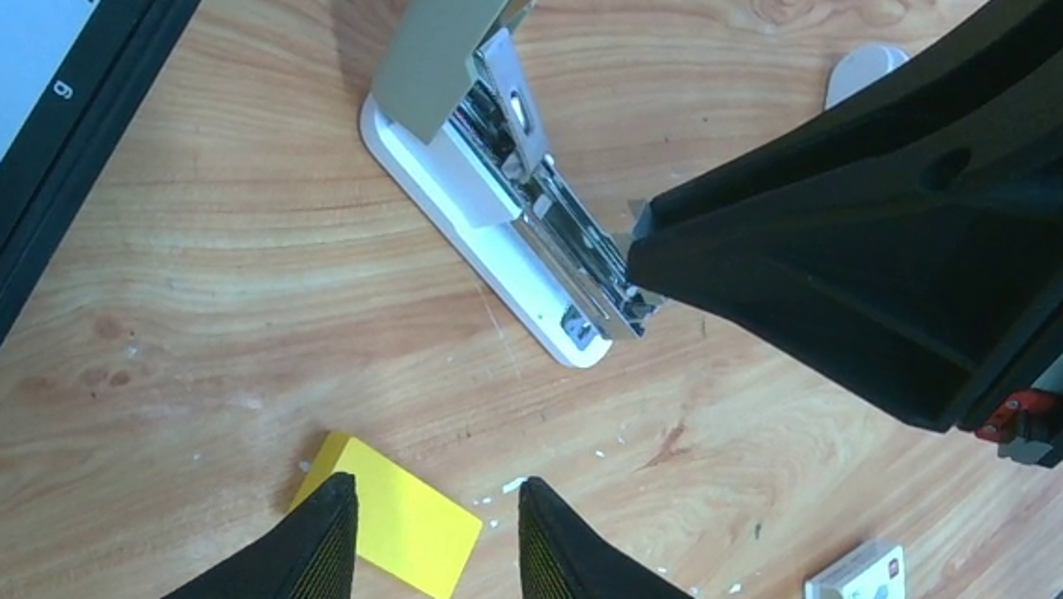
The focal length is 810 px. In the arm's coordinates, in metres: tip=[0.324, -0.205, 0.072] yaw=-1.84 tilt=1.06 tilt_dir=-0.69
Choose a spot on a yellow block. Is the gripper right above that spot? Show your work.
Yellow block: at (420, 529)
Where the gripper would land: (286, 470)
Offset right in the image: about 0.034 m
Offset up in the image: about -0.014 m
Image right, in the arm's axes = (cos(yaw), sin(yaw)) = (cos(-1.84), sin(-1.84)) = (-0.266, -0.964)
Image up, in the arm's axes = (-sin(yaw), cos(yaw)) = (0.964, -0.266)
Move = offset right * image right + offset up * image up = 0.034 * (-0.266, -0.964) + (-0.014) * (0.964, -0.266) = (-0.023, -0.029) m
New position = tip + move = (0.324, -0.205) + (-0.023, -0.029) = (0.301, -0.234) m
Distance to move = sqrt((-0.023)^2 + (-0.029)^2) = 0.037 m
Lined up (within 0.02 m)? 0.037 >= 0.02, so no
